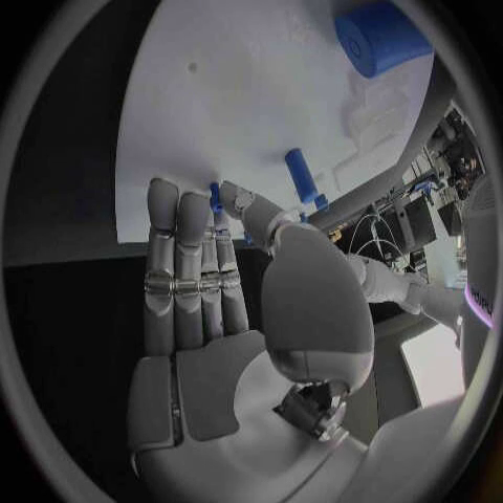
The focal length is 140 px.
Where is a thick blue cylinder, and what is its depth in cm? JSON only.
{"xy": [298, 167], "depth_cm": 10.7}
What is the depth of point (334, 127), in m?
0.104
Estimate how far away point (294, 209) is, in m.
0.276
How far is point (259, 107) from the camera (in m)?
0.070
